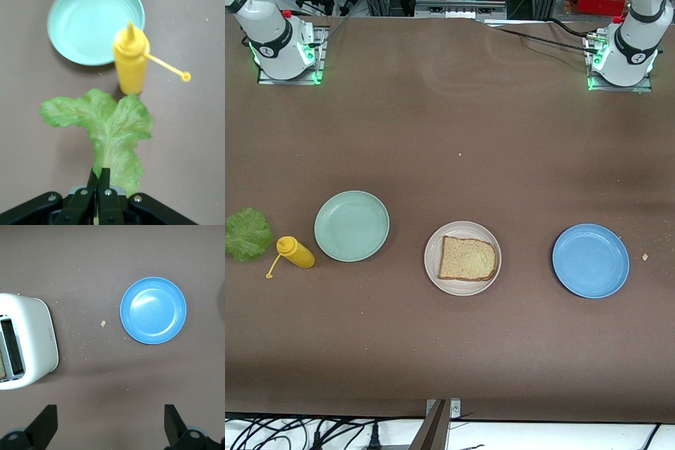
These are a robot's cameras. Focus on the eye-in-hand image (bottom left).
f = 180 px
Question: Does the blue plate at [153, 310] fit in 10 cm of space side to side? (Y/N)
Answer: N

Question: How much distance separates the camera from the white toaster at [35, 338]?
Answer: 43 cm

Question: i need the depth for the blue plate at [153, 310]
Answer: 55 cm

